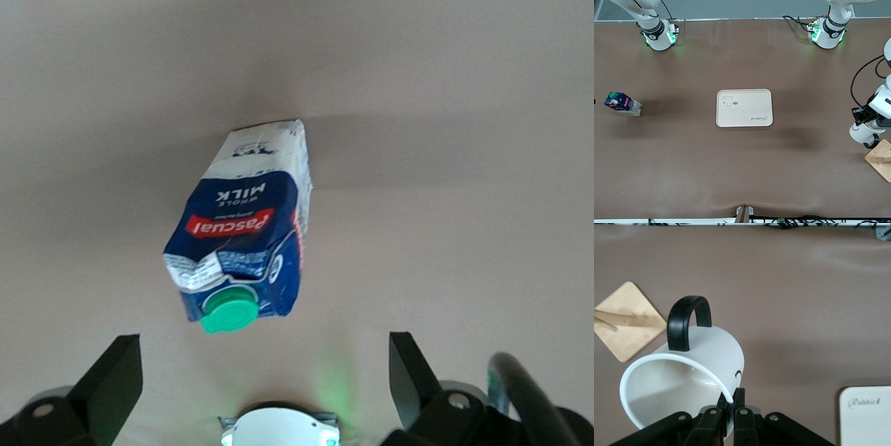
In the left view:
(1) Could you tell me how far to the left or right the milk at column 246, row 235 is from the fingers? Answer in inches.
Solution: 0.6 in left.
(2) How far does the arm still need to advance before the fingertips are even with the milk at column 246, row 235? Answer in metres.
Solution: 0.088 m.
